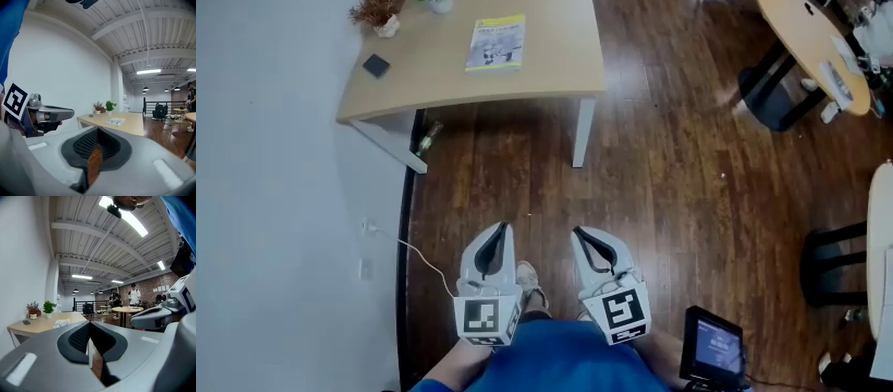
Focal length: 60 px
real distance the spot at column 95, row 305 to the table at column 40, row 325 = 4.66 meters.
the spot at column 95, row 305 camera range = 5.01 meters.
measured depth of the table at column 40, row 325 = 0.40 meters.
